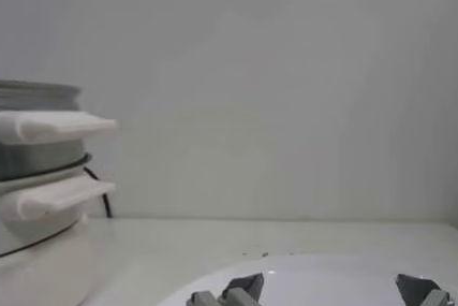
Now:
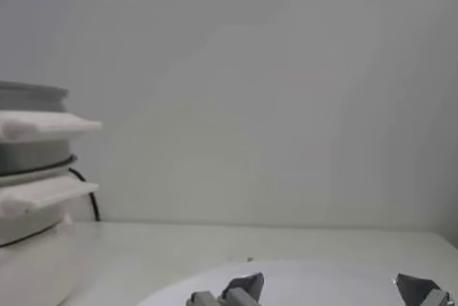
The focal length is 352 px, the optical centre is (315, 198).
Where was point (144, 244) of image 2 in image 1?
[158, 241]
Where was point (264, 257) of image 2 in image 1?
[277, 252]
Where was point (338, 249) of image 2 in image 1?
[352, 244]
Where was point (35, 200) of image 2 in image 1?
[55, 201]
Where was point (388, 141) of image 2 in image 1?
[401, 133]
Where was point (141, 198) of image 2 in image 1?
[153, 194]
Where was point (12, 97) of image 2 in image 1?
[27, 97]
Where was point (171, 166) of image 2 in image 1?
[182, 163]
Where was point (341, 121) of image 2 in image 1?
[353, 114]
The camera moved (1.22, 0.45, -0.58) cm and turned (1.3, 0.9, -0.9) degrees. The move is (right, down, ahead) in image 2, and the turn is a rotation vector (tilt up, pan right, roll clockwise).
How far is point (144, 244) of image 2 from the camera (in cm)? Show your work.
Same point in image 1: (158, 241)
Lens distortion: small
Corrected for the turn = (158, 241) rotated by (-1.3, -0.9, 0.9) degrees = (150, 247)
Parallax in x = 150 - 144 = 6 px, too small to triangulate
Estimated depth ≈ 54.3 cm
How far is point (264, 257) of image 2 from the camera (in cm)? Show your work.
Same point in image 1: (277, 252)
Lens distortion: small
Corrected for the turn = (277, 252) rotated by (-1.3, -0.9, 0.9) degrees = (270, 260)
Parallax in x = 270 - 264 = 6 px, too small to triangulate
Estimated depth ≈ 51.8 cm
